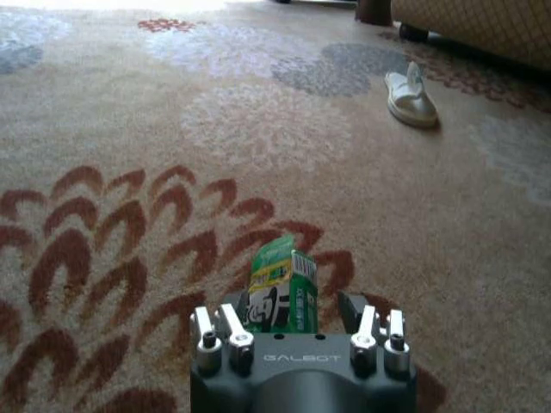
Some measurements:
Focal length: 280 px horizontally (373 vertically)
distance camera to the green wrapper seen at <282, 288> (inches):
8.5
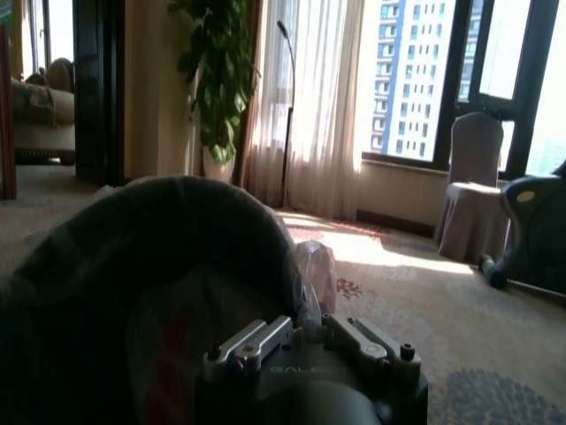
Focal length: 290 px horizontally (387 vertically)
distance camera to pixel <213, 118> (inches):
104.4
